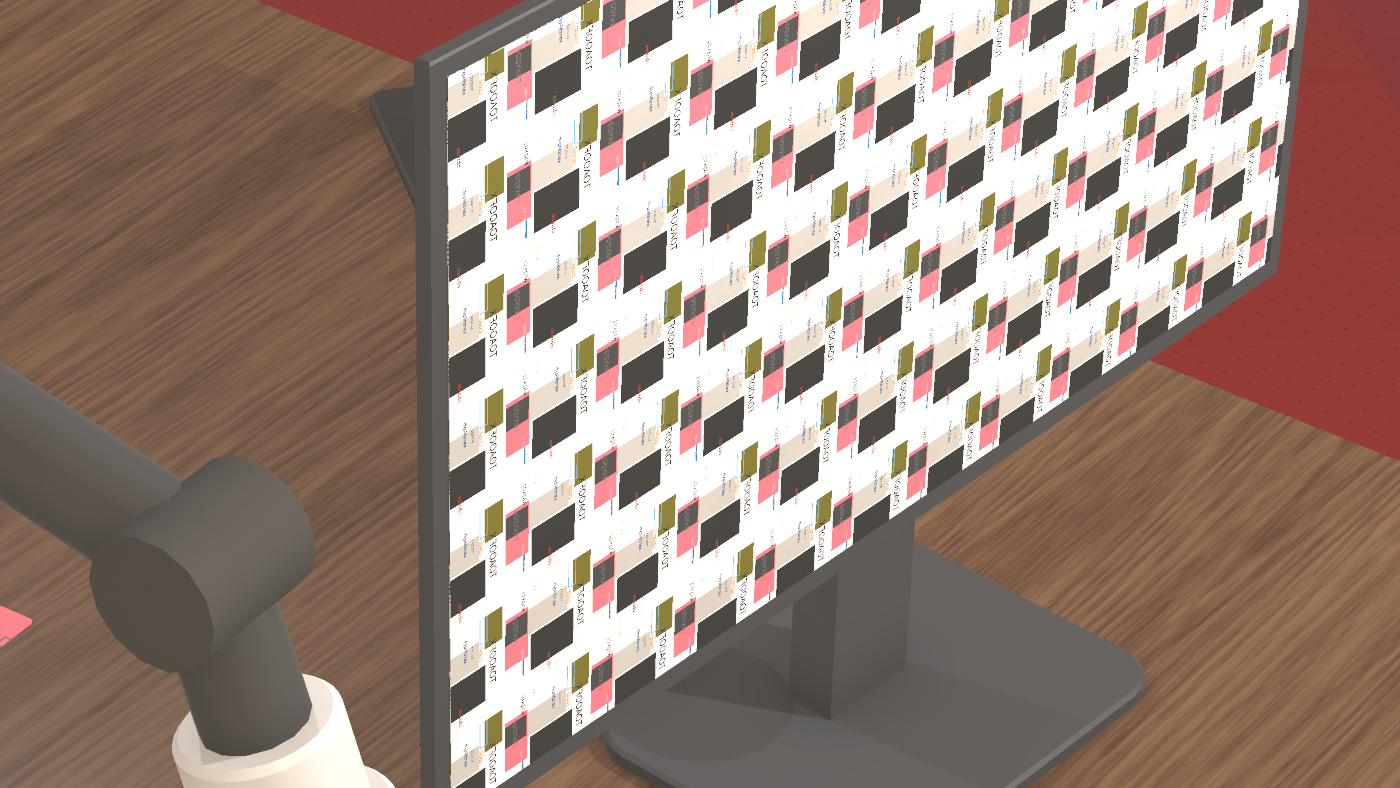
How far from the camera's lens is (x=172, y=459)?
2295 mm

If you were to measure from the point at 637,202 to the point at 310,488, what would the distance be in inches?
19.84

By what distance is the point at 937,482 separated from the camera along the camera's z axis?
208.9 centimetres

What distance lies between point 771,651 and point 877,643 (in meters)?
0.061

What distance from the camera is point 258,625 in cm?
163.8

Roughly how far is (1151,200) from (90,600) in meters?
0.535

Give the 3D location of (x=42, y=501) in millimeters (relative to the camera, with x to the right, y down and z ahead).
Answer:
(-234, 38, 1646)

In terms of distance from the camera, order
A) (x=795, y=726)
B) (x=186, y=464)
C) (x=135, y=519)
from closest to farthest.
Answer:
(x=135, y=519)
(x=795, y=726)
(x=186, y=464)

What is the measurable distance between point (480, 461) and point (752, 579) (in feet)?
0.748

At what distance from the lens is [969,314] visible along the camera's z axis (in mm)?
2052

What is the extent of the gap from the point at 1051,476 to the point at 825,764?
27.2cm

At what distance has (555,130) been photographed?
1757 mm

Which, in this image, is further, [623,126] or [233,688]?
[623,126]

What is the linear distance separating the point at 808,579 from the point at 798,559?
0.018 meters

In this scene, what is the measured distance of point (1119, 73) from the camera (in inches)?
81.54

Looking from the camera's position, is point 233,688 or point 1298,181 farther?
point 1298,181

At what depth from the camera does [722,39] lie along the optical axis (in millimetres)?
1819

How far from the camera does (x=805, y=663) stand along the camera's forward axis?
211.5 cm

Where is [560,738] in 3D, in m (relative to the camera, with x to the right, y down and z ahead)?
(-0.058, 0.144, 1.929)

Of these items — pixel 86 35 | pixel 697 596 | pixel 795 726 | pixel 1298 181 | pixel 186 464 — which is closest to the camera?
pixel 697 596

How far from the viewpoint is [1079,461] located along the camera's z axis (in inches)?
91.13

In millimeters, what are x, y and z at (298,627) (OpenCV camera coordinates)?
(-189, 110, 2184)
